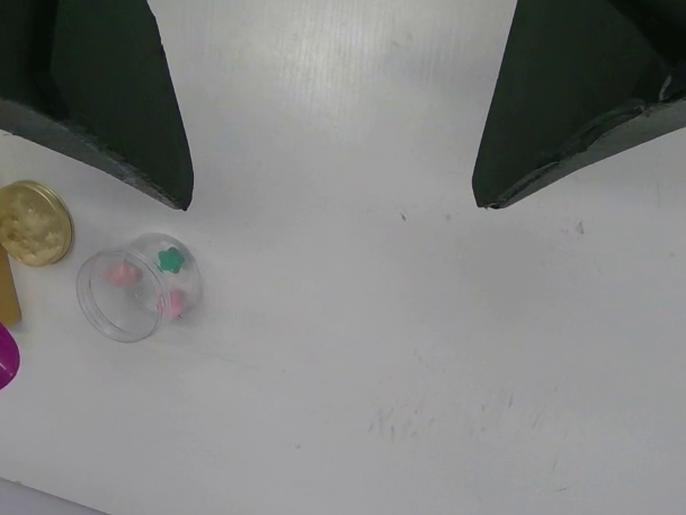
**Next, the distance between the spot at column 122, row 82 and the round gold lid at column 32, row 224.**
43.9 centimeters

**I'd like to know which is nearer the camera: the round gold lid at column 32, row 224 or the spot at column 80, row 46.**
The spot at column 80, row 46

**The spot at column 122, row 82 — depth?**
9.6 centimeters

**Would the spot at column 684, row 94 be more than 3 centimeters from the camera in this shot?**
Yes

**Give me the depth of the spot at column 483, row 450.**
45.0 centimeters

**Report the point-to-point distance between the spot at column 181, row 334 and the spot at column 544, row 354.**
33.2 centimeters

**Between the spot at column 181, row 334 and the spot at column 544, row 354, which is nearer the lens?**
The spot at column 544, row 354

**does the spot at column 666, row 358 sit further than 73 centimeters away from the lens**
No

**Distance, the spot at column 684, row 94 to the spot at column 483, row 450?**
44.0 centimeters

